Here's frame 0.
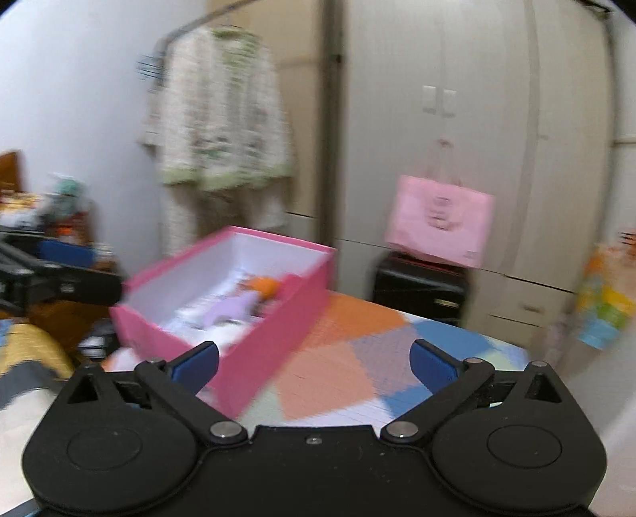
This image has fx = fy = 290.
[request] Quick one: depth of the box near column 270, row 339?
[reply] 33.1 centimeters or so.
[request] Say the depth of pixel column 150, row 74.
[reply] It's 99.2 centimeters away.
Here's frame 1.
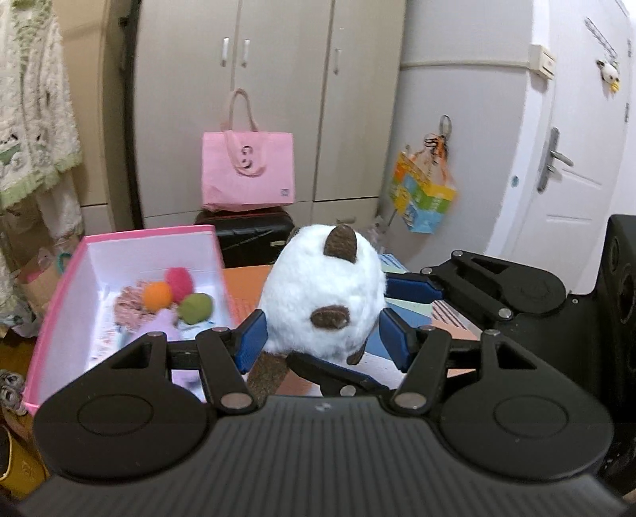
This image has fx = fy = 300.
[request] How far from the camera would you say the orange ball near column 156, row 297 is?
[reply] The depth is 33.3 centimeters.
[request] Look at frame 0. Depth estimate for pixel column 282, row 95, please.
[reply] Pixel column 282, row 95 sits about 118.0 centimeters away.
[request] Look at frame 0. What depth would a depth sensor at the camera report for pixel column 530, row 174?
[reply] I'd estimate 81.3 centimeters.
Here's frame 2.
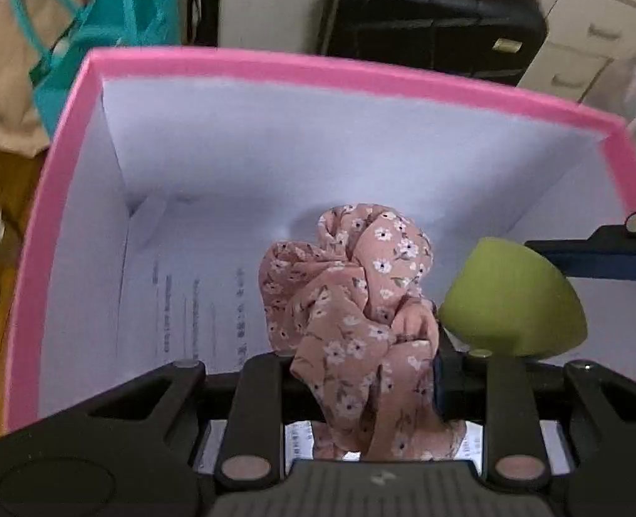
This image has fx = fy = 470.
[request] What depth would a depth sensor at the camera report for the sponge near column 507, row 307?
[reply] Somewhere near 14.6 centimeters.
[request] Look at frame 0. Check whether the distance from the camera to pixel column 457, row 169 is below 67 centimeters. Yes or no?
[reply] no
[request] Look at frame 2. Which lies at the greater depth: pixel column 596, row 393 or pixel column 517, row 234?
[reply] I'd go with pixel column 517, row 234.
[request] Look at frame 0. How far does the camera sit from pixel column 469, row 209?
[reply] 87.2 centimeters, roughly.
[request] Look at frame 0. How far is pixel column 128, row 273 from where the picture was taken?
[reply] I'd say 138.0 centimeters.
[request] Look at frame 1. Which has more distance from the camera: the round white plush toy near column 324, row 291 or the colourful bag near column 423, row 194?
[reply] The colourful bag is further.
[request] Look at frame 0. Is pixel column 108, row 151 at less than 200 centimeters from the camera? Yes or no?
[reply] yes
